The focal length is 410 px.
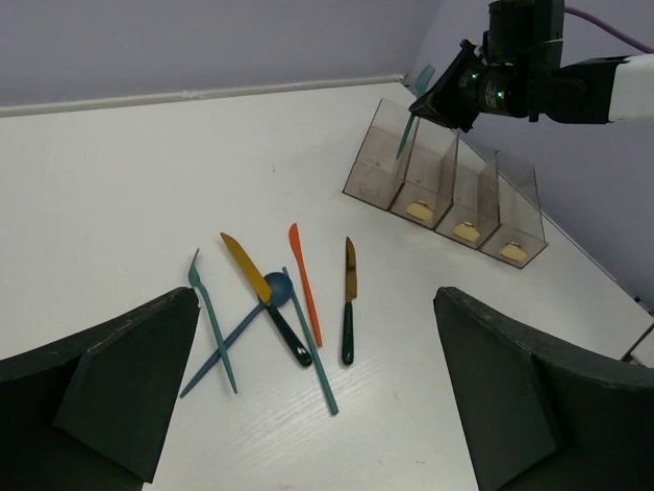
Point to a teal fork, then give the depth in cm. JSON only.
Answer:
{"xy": [215, 324], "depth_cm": 43.4}

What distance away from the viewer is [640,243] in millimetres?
710

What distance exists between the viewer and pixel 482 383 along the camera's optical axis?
0.345 feet

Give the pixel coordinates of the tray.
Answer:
(453, 192)

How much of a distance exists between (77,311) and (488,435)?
1.397 ft

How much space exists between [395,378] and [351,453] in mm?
101

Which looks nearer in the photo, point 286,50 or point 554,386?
point 554,386

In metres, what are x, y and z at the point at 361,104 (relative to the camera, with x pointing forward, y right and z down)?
(0.839, 0.072, -0.289)

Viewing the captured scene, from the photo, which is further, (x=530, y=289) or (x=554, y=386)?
(x=530, y=289)

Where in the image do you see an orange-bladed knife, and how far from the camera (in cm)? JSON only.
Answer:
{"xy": [265, 298], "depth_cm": 47.2}

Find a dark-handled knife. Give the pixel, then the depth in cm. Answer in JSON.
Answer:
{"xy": [349, 301], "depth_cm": 51.0}

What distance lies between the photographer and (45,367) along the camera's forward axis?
77 mm

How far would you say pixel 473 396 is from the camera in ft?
0.37

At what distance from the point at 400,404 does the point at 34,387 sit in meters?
0.43

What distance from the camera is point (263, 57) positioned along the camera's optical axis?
2.459 feet

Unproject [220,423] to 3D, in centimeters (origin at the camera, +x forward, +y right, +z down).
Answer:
(38.2, -10.1, 16.9)

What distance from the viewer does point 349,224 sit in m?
0.60

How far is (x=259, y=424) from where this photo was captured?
392 mm

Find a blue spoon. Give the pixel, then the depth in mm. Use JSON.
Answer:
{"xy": [246, 317], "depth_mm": 457}

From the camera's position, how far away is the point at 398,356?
486mm

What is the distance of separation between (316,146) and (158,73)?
0.28 m

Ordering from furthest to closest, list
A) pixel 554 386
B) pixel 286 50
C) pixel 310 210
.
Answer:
pixel 286 50
pixel 310 210
pixel 554 386
